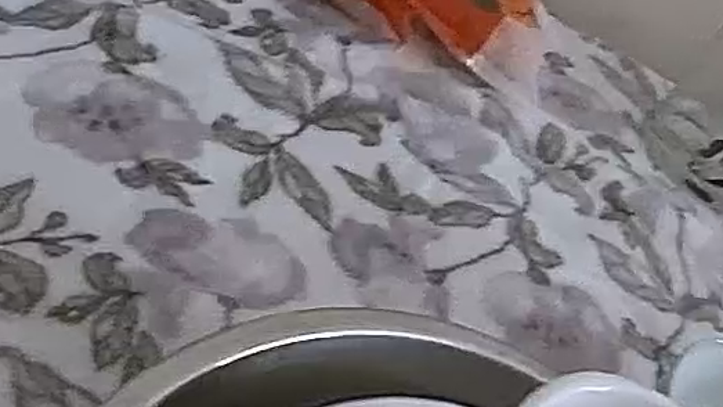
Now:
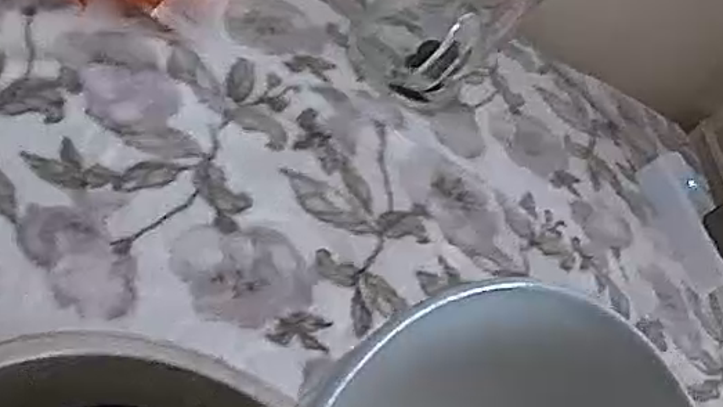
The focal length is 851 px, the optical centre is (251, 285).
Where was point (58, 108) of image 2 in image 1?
[375, 133]
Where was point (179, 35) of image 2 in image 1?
[492, 88]
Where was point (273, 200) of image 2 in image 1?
[581, 262]
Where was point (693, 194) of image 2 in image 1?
out of view
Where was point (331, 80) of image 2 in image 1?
[629, 163]
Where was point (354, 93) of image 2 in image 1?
[651, 178]
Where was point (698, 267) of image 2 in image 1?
out of view
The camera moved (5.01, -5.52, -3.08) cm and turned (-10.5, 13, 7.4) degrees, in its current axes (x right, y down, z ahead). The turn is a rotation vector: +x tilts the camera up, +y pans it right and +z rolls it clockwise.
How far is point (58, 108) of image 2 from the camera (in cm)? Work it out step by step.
Match in image 1: (375, 133)
Lens distortion: small
With the camera's turn undone = (375, 133) rotated by (10.5, -13, -7.4) degrees = (150, -37)
Disparity in y = -37 - 108 = -145 px
Pixels from centre = -37 - 285 = -322 px
Depth = (focal length * move down - pixels from centre * move ahead) / disparity = (851 * (-5.52) - (-322) * (-3.08)) / (-145) = (-4697.52 - 991.76) / (-145) = -5689.28 / (-145) = 39.2 cm
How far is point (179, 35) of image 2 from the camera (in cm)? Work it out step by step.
Match in image 1: (492, 88)
Lens distortion: too large to triangulate
Depth by eye ≈ 45.2 cm
